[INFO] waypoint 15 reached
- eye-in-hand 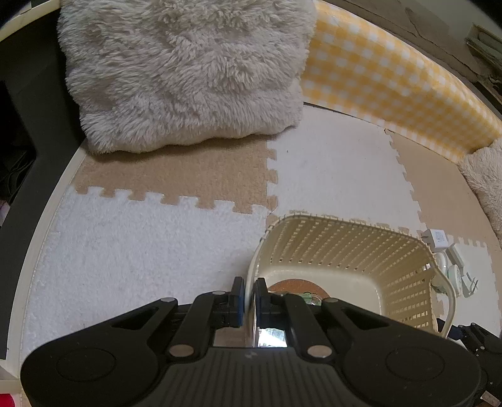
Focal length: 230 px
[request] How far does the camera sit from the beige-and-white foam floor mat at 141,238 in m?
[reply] 0.252 m
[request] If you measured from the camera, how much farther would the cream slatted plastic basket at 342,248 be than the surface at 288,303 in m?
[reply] 0.133 m
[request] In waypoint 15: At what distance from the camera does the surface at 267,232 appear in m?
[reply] 0.178 m
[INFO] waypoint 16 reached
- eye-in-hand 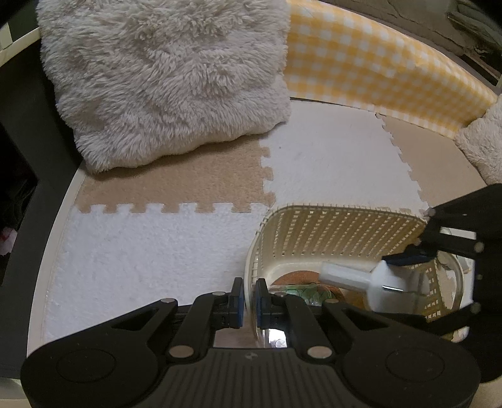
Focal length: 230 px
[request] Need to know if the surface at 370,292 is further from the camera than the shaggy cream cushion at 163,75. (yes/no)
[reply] no
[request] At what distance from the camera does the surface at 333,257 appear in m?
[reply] 0.251 m
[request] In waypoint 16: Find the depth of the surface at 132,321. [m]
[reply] 0.076 m
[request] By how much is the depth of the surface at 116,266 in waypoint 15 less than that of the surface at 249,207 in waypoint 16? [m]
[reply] 0.069 m
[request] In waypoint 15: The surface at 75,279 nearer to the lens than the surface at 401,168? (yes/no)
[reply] yes
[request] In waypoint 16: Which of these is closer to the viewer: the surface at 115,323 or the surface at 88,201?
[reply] the surface at 115,323
